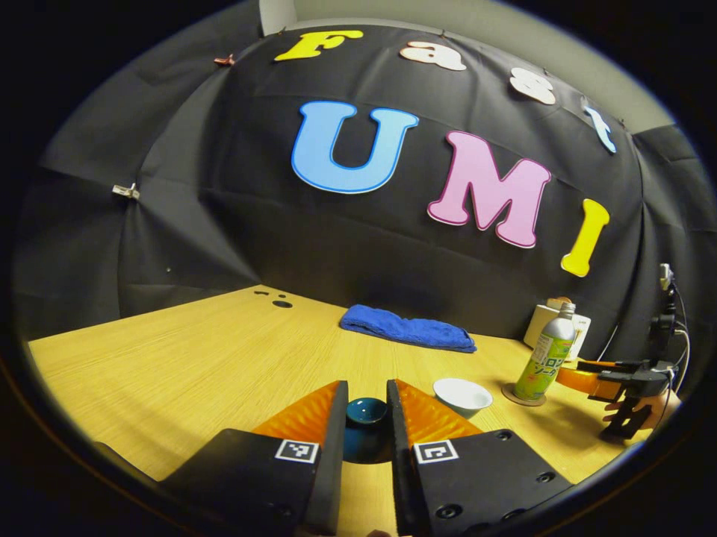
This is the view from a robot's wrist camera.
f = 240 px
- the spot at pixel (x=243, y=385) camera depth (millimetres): 222
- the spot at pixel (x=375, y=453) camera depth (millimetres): 83
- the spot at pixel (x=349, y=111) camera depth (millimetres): 570
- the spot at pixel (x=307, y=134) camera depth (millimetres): 586
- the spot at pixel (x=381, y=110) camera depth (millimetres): 571
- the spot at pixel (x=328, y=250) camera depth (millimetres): 698
